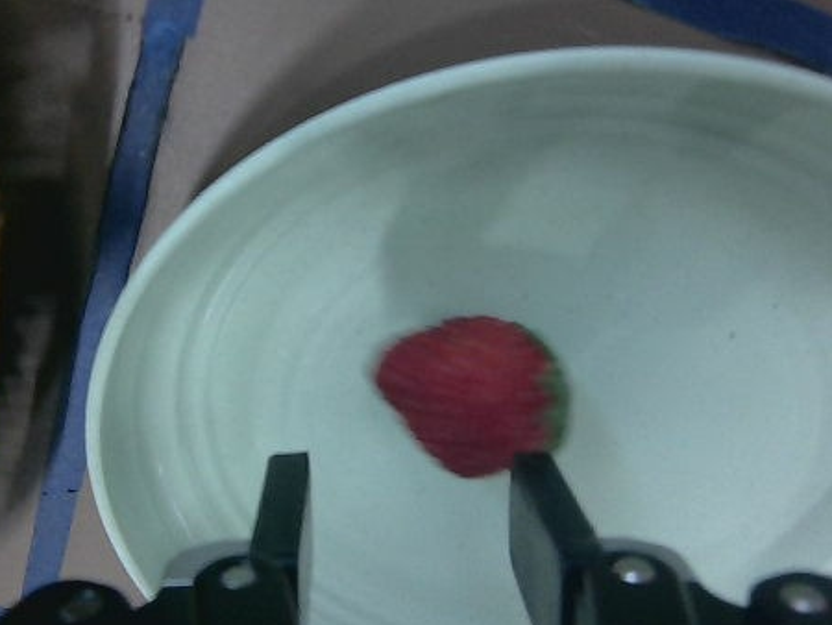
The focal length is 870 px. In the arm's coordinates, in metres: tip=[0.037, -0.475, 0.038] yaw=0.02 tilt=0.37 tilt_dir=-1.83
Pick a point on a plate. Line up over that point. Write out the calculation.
Plate: at (703, 220)
Where the gripper would land: (421, 401)
Error right in the image: about 0.051 m
Error up in the image: about 0.043 m
Image right, in the arm's axes = (cos(yaw), sin(yaw)) = (cos(0.02), sin(0.02)) = (1.000, 0.020)
Image up, in the arm's axes = (-sin(yaw), cos(yaw)) = (-0.020, 1.000)
Move = error right * image right + error up * image up = 0.051 * (1.000, 0.020) + 0.043 * (-0.020, 1.000) = (0.050, 0.044) m
Target = tip + move = (0.037, -0.475) + (0.050, 0.044) = (0.087, -0.431) m
Distance to move = sqrt(0.050^2 + 0.044^2) = 0.067 m
Lined up already (within 0.02 m)? 0.067 >= 0.02, so no
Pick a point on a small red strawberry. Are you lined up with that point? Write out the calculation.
Small red strawberry: at (474, 385)
Where the gripper would land: (421, 401)
Error right in the image: about 0.011 m
Error up in the image: about 0.006 m
Image right, in the arm's axes = (cos(yaw), sin(yaw)) = (cos(0.02), sin(0.02)) = (1.000, 0.020)
Image up, in the arm's axes = (-sin(yaw), cos(yaw)) = (-0.020, 1.000)
Move = error right * image right + error up * image up = 0.011 * (1.000, 0.020) + 0.006 * (-0.020, 1.000) = (0.011, 0.006) m
Target = tip + move = (0.037, -0.475) + (0.011, 0.006) = (0.048, -0.469) m
Distance to move = sqrt(0.011^2 + 0.006^2) = 0.013 m
Lined up (within 0.02 m)? 0.013 < 0.02, so yes
